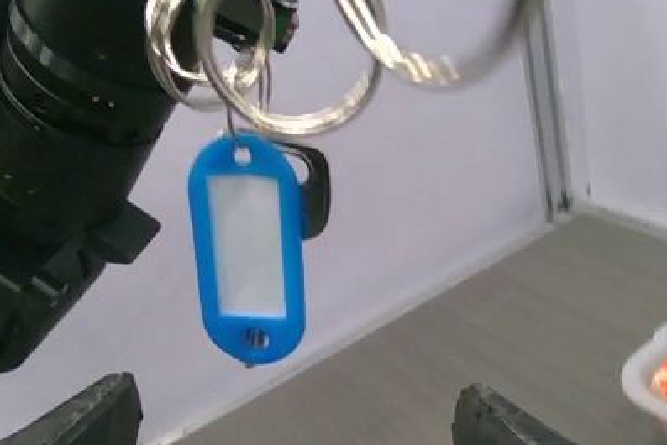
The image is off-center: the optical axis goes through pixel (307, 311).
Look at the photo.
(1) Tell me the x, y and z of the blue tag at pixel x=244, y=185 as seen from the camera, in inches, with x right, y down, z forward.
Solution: -0.4, -0.9, 5.2
